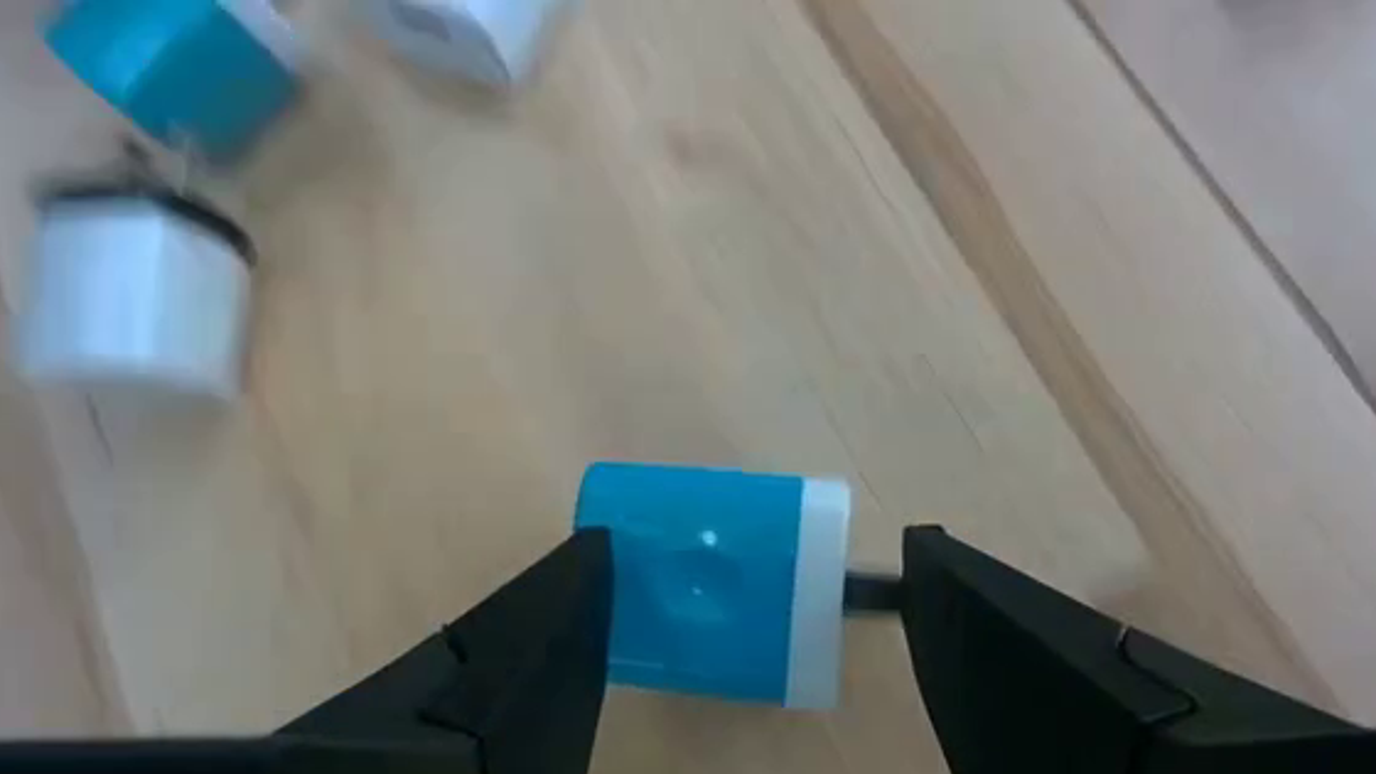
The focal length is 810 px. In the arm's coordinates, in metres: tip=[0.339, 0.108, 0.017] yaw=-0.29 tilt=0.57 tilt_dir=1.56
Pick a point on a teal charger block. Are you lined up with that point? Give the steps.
Teal charger block: pixel (708, 586)
Where the gripper would land: (776, 575)
Gap right in the image ≈ -0.010 m
Gap up in the image ≈ -0.002 m
Image right, in the arm's axes = (cos(yaw), sin(yaw)) = (cos(-0.29), sin(-0.29)) = (0.958, -0.286)
Image up, in the arm's axes = (-sin(yaw), cos(yaw)) = (0.286, 0.958)
Move = gap right × image right + gap up × image up = -0.010 × (0.958, -0.286) + (-0.002) × (0.286, 0.958) = (-0.010, 0.001) m
Target = tip + move = (0.339, 0.108) + (-0.010, 0.001) = (0.329, 0.109) m
Length of the move = √((-0.010)² + 0.001²) = 0.010 m
Lined up (within 0.02 m)? 0.010 < 0.02, so yes
